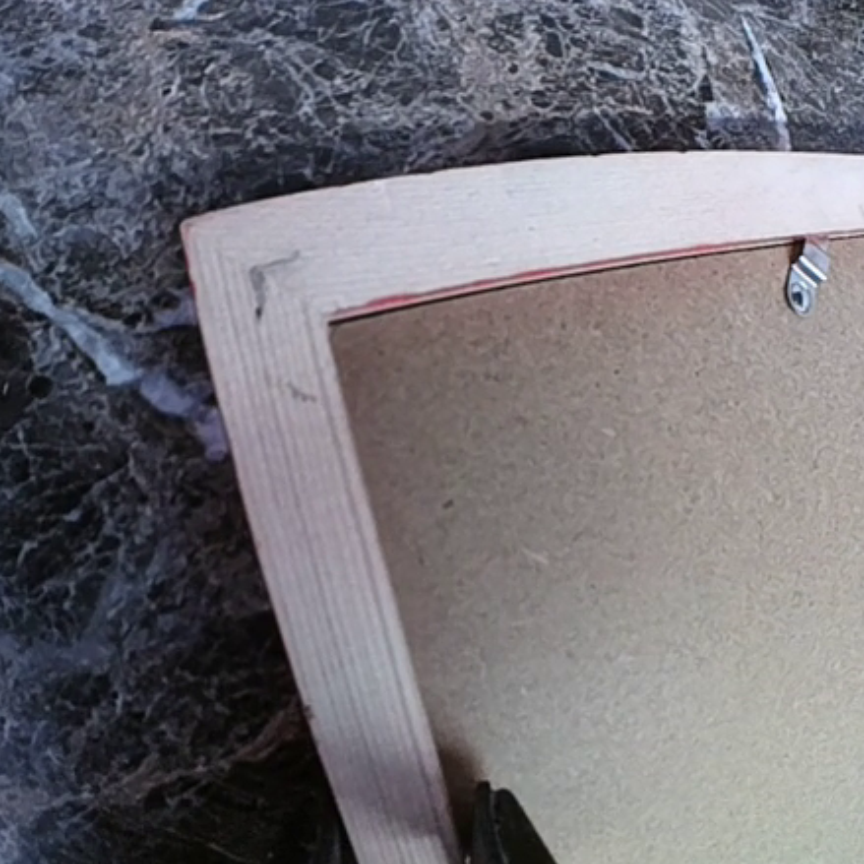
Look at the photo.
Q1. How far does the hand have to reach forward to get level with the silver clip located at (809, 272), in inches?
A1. Close to 2.1 in.

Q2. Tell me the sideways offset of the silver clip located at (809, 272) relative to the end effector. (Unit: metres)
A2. I'd say 0.079 m to the right.

